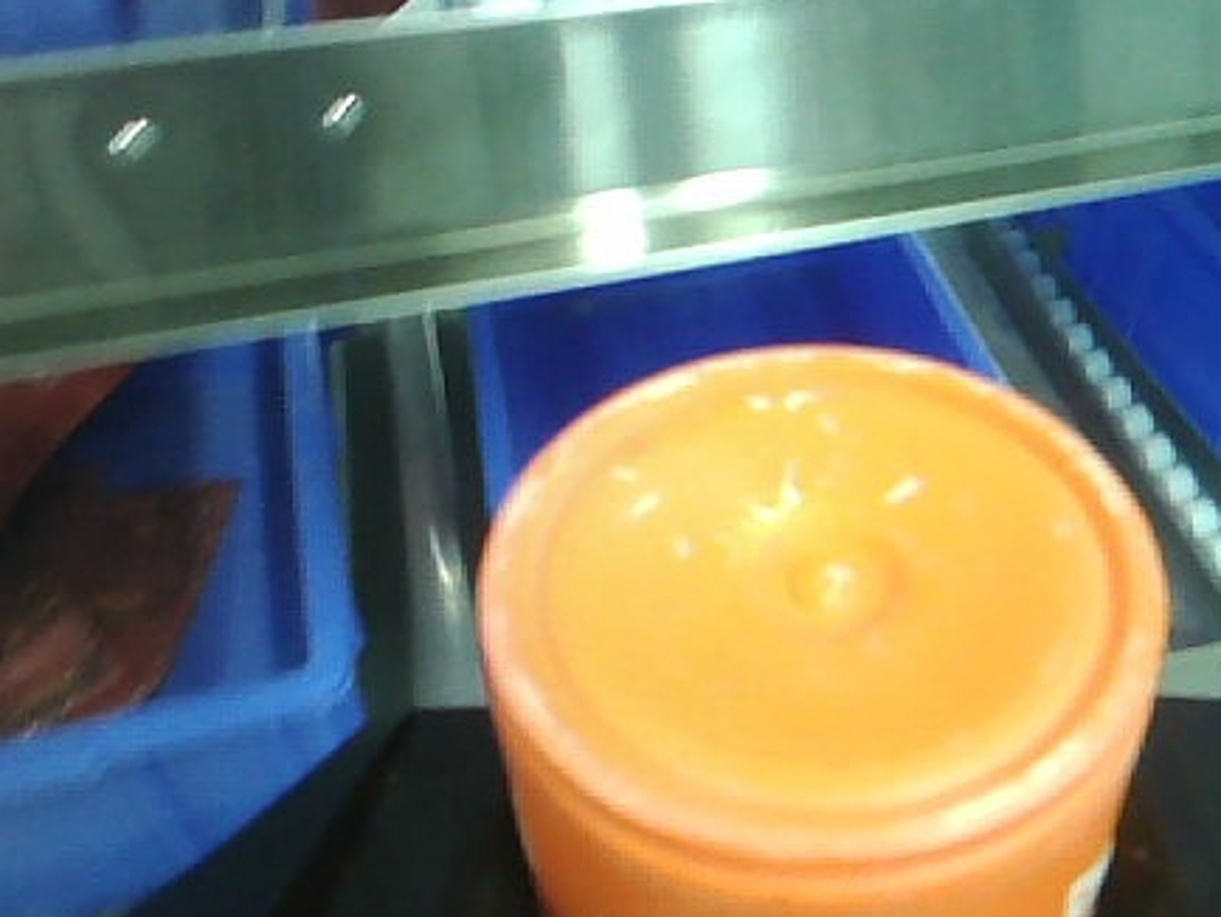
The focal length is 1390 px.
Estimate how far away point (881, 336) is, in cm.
102.3
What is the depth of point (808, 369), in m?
0.110
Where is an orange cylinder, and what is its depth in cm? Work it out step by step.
Pixel: (822, 603)
Edge pixels: (499, 739), (1143, 739)
Size in pixels = 1143 - 499 = 644 px
Real size ~ 4.2 cm
Depth = focal length * real size / size in pixels = 1390 * 4.2 / 644 = 9.1 cm
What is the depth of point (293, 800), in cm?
9.9
